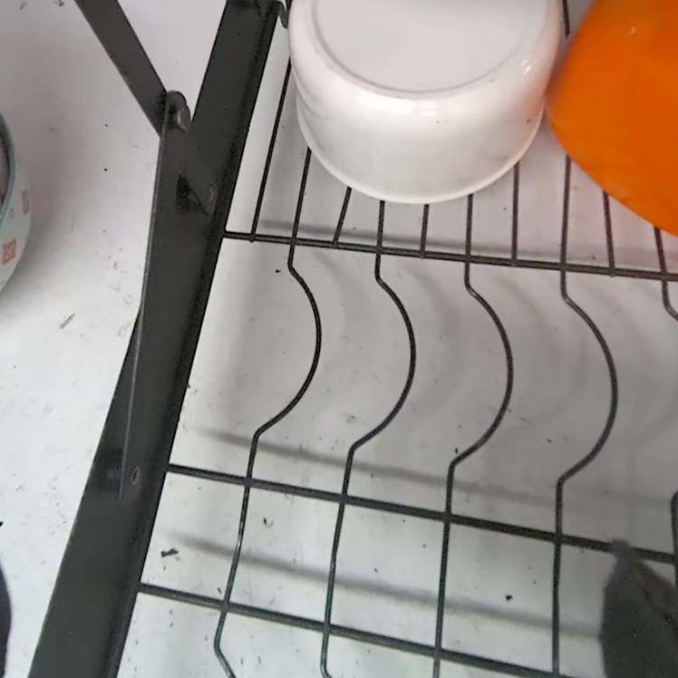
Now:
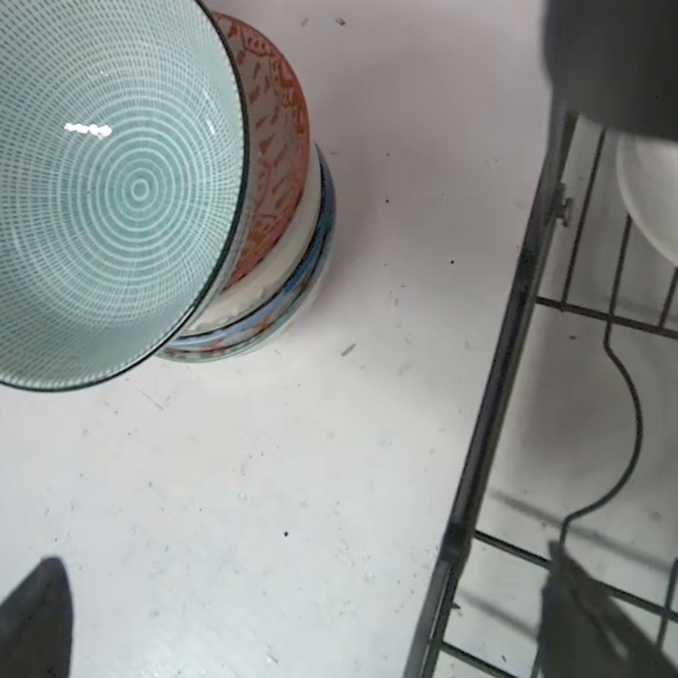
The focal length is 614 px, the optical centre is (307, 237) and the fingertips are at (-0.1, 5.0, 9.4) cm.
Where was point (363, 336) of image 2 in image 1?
[81, 305]
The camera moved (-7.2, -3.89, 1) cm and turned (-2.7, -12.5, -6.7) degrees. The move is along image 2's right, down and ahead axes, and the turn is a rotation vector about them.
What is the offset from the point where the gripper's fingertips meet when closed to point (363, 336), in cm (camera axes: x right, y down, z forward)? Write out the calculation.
Match in image 1: (81, 305)
Lens distortion: small
With the camera's turn undone = (81, 305) rotated by (2.7, 12.5, 6.7) degrees = (220, 255)
Parallax in x = 220 - 363 = -143 px
Pixels from centre = 220 - 307 = -87 px
Depth = (focal length × move right - pixels from centre × move ahead) / parallax = (614 × (-7.2) - (-87) × 1) / (-143) = (-4420.8 - (-87)) / (-143) = -4333.8 / (-143) = 30.3 cm
Right of the camera ≈ 2.8 cm
Down from the camera ≈ 4.6 cm
From the fingertips = (right, down, depth) - fingertips = (2.8, 4.6, 30.3) - (-0.1, 5.0, 9.4) = (2.9, -0.4, 20.9) cm
Between the fingers? no
